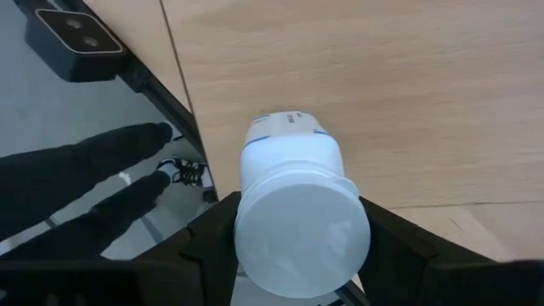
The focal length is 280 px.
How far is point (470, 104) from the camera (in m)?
0.125
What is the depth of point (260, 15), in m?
0.143
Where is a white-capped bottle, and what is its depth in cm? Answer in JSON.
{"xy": [297, 204], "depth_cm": 7.7}
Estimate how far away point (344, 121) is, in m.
0.146
